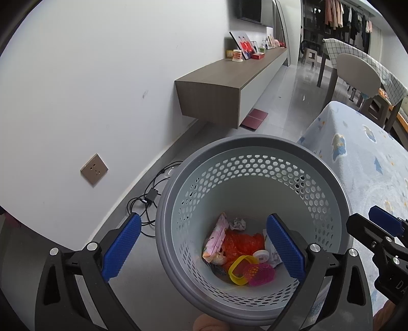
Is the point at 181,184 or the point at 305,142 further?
the point at 305,142

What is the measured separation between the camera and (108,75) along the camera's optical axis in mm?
371

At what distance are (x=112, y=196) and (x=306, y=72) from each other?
3.331 meters

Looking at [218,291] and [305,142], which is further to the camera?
[305,142]

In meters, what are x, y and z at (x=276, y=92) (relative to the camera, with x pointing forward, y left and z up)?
(1.328, -0.736, 0.794)

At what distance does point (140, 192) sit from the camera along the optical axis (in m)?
0.714

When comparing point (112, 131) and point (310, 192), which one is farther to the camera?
point (112, 131)

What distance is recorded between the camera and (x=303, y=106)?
1.169 m

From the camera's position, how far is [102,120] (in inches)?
16.83

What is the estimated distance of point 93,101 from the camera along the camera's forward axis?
0.368 m

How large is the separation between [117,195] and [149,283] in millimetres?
391

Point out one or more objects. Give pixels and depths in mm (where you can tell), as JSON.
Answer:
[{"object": "grey perforated basket", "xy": [251, 152], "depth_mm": 259}, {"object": "wall socket", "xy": [94, 169], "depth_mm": 452}, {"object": "yellow ring", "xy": [240, 270]}, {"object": "pink wrapper", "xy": [217, 238], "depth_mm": 327}, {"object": "small white cap", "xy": [261, 255], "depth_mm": 297}, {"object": "orange plastic bag", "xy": [240, 242], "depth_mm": 327}]

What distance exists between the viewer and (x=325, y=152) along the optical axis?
1.033ft

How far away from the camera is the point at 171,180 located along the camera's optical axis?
201 millimetres

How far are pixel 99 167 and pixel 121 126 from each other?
0.172 meters

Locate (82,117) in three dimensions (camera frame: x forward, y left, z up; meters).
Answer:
(0.356, 0.379, 0.166)

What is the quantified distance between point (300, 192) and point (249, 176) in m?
0.106

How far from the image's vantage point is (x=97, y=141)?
439 millimetres
